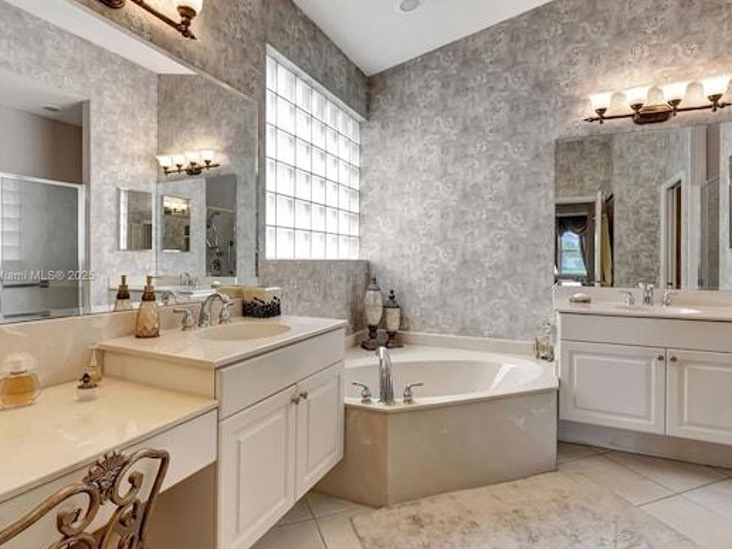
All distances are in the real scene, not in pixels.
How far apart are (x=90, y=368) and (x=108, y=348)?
0.08m

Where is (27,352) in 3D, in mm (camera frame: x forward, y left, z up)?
(1250, 997, -230)

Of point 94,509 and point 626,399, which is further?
point 626,399

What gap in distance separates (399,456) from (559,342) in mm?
1139

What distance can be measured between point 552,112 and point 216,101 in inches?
86.5

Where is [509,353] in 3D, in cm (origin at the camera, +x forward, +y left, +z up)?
(303, -104, -57)

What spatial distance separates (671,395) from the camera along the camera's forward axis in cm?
219

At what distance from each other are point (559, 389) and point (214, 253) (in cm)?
201

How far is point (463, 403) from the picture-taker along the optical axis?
2.11 metres

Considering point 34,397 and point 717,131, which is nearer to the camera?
point 34,397

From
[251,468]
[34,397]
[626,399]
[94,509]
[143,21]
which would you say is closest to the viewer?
[94,509]

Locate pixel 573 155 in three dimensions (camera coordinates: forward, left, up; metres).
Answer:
(2.84, -1.40, 0.80)

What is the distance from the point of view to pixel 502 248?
306 centimetres

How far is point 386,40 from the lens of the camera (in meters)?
3.04

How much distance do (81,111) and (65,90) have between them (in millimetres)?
69

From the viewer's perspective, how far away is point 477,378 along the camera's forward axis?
2.91m

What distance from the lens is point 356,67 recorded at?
11.0 ft

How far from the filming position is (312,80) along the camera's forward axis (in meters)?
2.79

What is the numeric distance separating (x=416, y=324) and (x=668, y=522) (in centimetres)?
193

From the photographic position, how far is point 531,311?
9.79 ft

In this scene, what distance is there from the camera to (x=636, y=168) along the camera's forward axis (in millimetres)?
2708

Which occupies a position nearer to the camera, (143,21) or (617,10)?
(143,21)

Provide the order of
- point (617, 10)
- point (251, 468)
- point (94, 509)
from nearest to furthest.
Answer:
point (94, 509) < point (251, 468) < point (617, 10)
